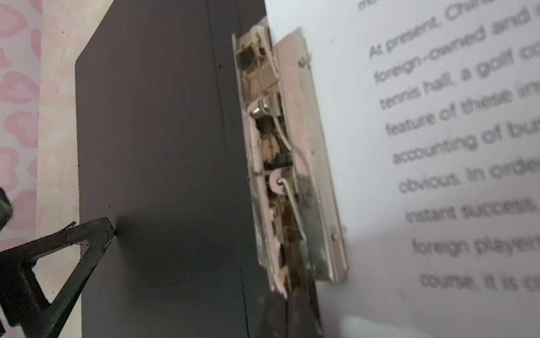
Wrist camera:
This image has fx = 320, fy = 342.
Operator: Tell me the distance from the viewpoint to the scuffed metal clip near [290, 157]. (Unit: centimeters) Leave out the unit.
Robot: 10.1
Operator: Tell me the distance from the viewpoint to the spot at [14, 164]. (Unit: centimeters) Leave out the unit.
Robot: 55.2
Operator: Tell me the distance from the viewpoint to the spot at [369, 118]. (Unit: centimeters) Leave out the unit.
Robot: 8.3
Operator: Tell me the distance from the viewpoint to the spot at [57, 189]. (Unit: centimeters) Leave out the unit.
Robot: 38.6
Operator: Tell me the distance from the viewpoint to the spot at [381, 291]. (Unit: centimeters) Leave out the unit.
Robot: 8.4
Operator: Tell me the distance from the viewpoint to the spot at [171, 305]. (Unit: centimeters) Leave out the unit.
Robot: 17.4
